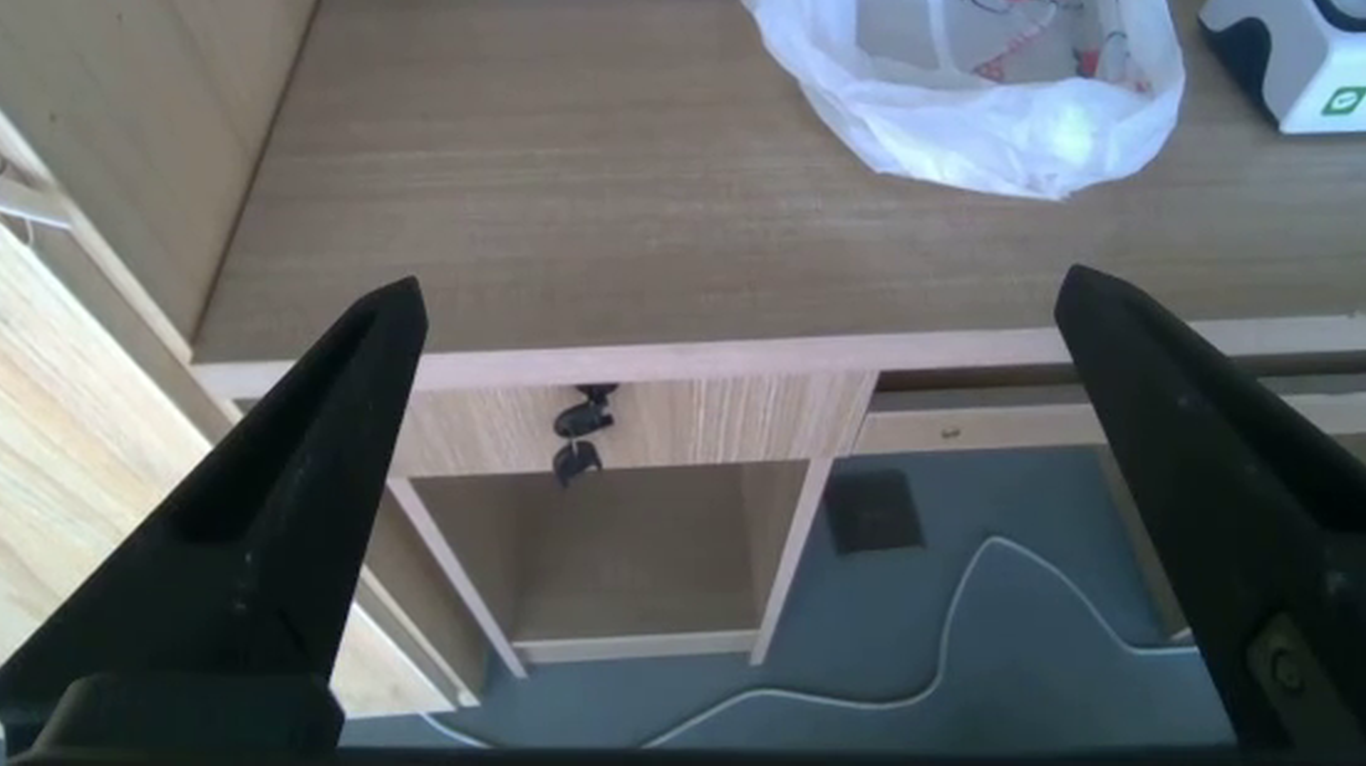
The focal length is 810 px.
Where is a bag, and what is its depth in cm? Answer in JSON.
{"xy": [963, 23], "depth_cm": 49.2}
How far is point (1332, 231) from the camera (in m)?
0.41
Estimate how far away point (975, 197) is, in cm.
41.7
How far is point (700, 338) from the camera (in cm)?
36.5
